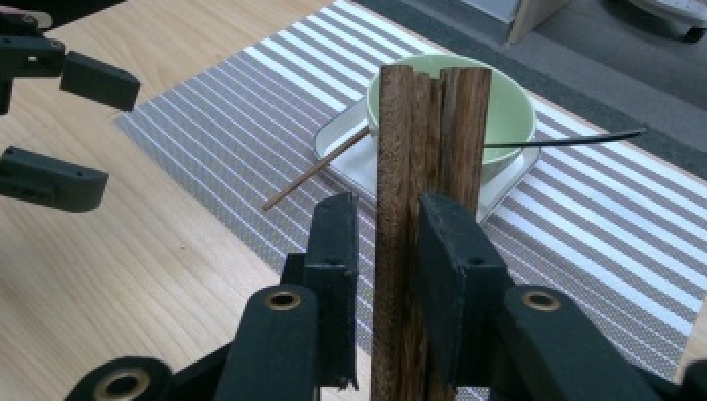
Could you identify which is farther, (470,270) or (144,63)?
(144,63)

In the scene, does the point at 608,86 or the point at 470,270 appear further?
the point at 608,86

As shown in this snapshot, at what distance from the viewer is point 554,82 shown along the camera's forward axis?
140.7cm

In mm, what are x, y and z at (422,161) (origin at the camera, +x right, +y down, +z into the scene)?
(15, -9, 96)

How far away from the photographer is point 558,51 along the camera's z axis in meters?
1.51

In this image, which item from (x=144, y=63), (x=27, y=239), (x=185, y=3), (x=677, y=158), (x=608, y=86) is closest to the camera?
(x=27, y=239)

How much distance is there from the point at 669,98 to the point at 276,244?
152.7cm

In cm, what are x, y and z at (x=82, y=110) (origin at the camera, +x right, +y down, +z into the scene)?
(-24.7, -8.2, 39.5)

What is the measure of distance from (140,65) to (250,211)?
22.2cm

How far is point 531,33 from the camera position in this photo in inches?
61.89

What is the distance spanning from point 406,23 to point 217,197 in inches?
56.07

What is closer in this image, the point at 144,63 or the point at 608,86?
the point at 144,63

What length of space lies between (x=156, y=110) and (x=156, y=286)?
18.1cm

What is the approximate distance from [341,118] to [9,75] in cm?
23.5

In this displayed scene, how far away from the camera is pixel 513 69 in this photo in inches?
56.45

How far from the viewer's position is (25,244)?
30.9 cm

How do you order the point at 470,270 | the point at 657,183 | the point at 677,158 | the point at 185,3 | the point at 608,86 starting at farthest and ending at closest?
the point at 608,86
the point at 677,158
the point at 185,3
the point at 657,183
the point at 470,270

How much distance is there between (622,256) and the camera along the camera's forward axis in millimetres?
324

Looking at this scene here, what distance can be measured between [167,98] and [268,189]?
15.1 cm

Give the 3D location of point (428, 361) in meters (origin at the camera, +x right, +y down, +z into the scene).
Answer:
(0.017, 0.037, 0.100)

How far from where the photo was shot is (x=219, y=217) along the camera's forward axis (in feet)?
1.08

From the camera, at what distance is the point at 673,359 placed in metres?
0.28

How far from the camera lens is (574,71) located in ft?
4.73
